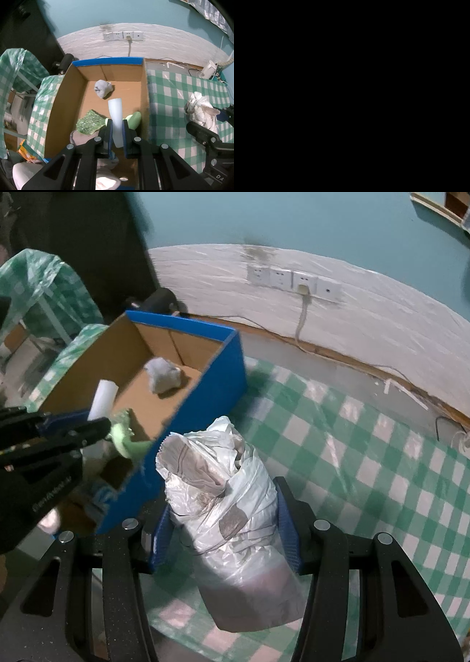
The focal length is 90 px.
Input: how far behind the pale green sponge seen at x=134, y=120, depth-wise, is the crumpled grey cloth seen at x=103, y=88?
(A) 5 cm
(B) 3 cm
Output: (A) 5 cm
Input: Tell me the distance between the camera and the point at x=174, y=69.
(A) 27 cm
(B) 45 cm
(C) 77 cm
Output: (C) 77 cm
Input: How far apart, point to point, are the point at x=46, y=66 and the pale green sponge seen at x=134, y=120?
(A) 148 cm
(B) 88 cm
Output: (B) 88 cm
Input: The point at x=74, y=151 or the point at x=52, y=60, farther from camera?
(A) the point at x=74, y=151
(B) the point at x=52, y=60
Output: (B) the point at x=52, y=60
